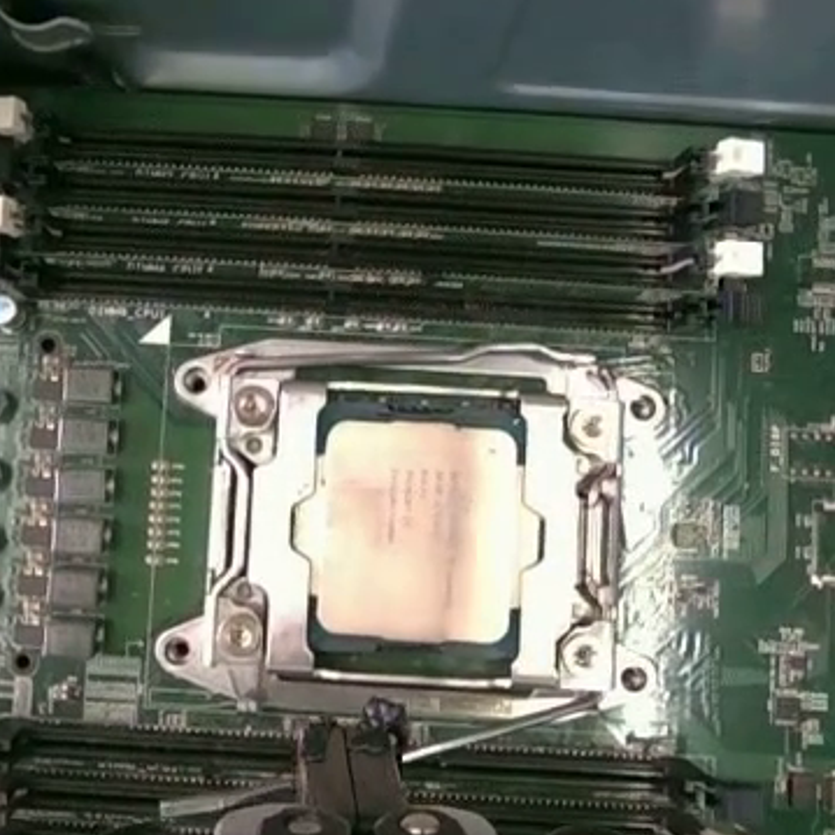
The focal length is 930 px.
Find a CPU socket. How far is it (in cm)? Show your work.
Pixel: (417, 519)
Edge pixels: (210, 524), (622, 532)
Size in the image = √((622 - 210)² + (532 - 524)²) = 412 px
Actual size ≈ 8.4 cm
Depth = focal length × actual size / size in the image = 930 × 8.4 / 412 = 19.0 cm
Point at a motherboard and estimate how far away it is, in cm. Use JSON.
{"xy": [184, 426], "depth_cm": 19.6}
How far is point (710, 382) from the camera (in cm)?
19.7
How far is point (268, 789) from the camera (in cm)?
17.8
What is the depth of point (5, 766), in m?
0.18
